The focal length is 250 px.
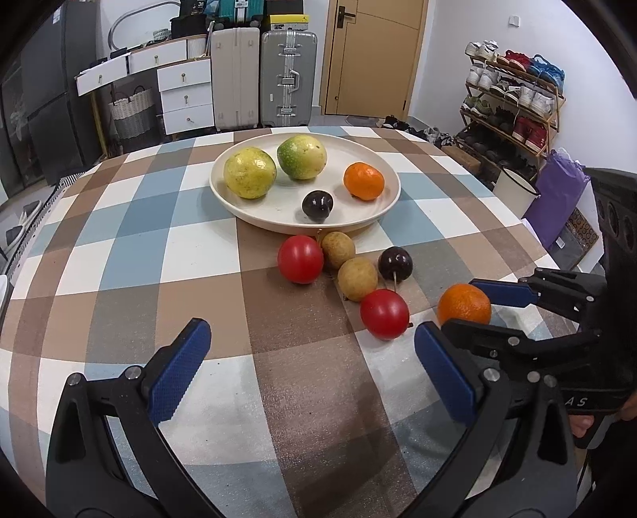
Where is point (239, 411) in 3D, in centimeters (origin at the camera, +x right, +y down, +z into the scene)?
(-4.7, 10.6, 13.1)

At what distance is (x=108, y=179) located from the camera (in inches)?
12.26

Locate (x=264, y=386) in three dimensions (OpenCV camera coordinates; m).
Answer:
(-0.032, 0.092, 0.146)

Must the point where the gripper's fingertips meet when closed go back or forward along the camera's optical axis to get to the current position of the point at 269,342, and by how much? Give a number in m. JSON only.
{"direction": "forward", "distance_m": 0.039}

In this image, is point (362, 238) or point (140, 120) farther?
point (140, 120)

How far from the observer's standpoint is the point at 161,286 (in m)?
0.191

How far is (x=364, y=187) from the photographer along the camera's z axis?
0.275 metres

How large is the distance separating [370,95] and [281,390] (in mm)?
2967

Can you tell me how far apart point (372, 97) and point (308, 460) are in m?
3.038

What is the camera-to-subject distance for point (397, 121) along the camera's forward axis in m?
2.215

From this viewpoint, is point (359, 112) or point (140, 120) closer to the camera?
point (140, 120)

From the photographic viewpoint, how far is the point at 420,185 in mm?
355

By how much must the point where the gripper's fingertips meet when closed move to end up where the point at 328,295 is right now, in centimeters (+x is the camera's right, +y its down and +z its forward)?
(1.4, 0.3, 7.3)

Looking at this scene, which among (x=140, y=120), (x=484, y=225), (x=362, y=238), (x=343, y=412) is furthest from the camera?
(x=140, y=120)

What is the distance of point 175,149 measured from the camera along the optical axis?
39.1 centimetres

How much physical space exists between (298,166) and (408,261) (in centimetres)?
16.6

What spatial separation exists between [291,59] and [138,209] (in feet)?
5.800

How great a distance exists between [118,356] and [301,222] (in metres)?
0.222

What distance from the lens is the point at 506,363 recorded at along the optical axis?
0.344 ft

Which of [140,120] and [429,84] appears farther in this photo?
[429,84]

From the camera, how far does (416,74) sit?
2.213 metres

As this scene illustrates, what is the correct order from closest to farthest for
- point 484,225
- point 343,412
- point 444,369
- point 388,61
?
point 444,369
point 343,412
point 484,225
point 388,61

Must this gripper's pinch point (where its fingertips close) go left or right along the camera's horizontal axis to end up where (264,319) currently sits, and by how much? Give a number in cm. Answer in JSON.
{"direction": "left", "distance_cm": 3.6}

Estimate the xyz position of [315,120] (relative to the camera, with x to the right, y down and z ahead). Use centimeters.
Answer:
(4.0, -130.3, 222.1)

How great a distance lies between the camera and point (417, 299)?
205mm

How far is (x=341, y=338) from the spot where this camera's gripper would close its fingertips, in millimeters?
60

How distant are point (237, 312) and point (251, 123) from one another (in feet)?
6.410
